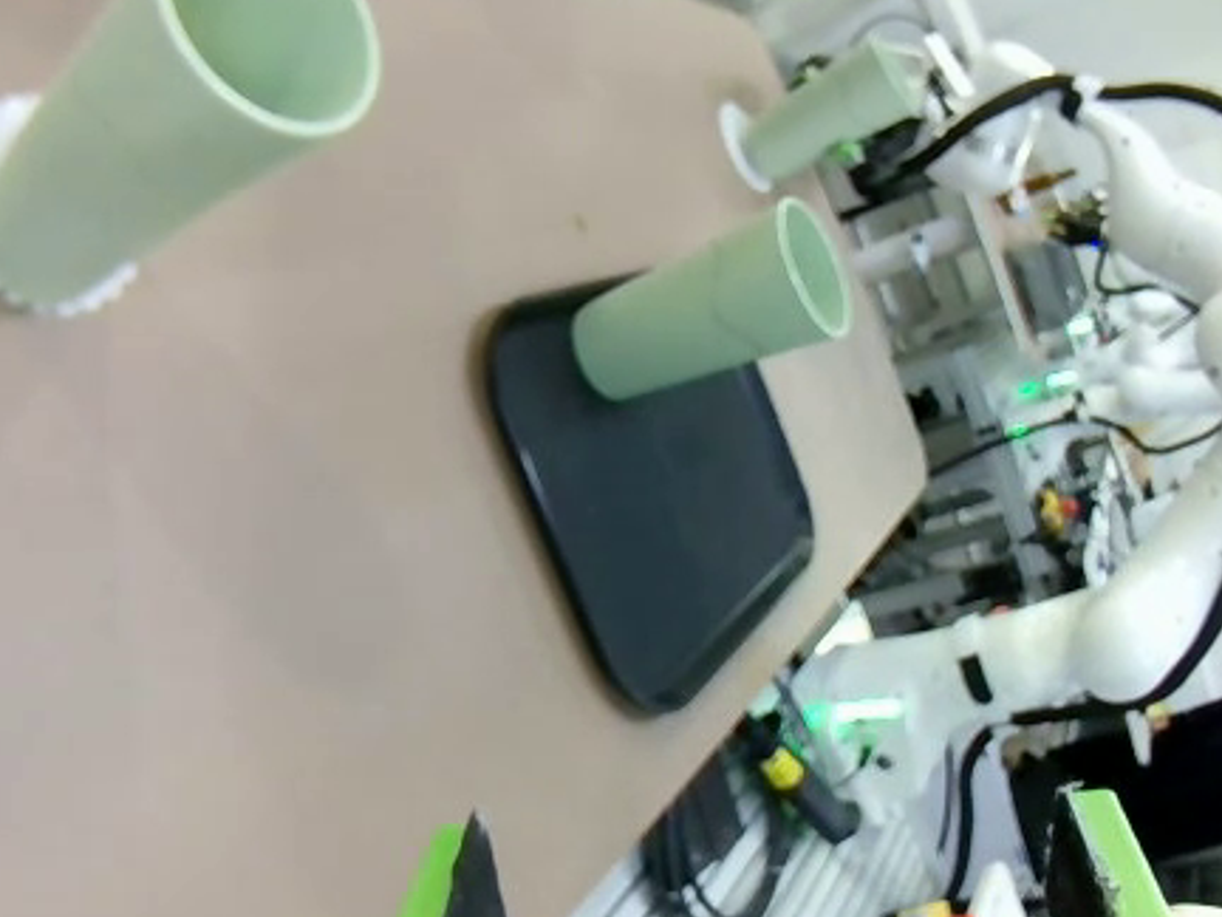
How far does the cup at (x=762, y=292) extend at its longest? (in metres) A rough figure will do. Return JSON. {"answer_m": 0.18}
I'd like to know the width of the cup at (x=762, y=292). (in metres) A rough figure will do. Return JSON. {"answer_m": 0.07}
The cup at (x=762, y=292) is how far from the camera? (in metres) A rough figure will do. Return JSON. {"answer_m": 0.56}
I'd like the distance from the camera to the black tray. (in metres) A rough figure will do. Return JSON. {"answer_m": 0.69}
